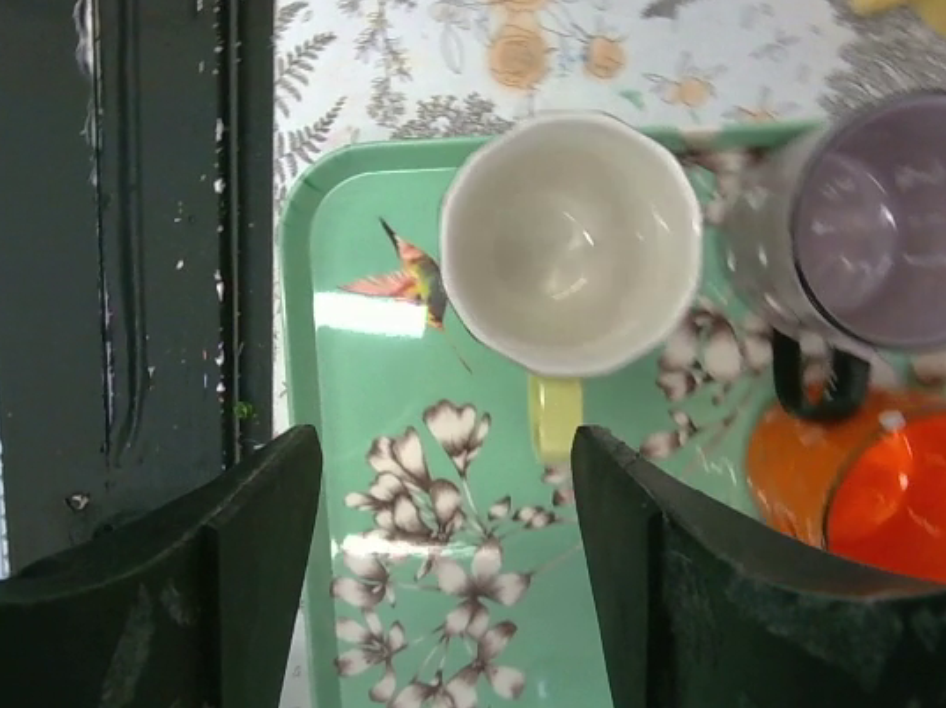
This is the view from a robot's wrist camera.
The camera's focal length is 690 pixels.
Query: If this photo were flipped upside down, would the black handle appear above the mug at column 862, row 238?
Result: yes
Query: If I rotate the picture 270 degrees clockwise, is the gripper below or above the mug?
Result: below
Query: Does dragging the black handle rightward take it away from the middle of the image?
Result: yes
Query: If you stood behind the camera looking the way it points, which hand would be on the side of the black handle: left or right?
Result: right
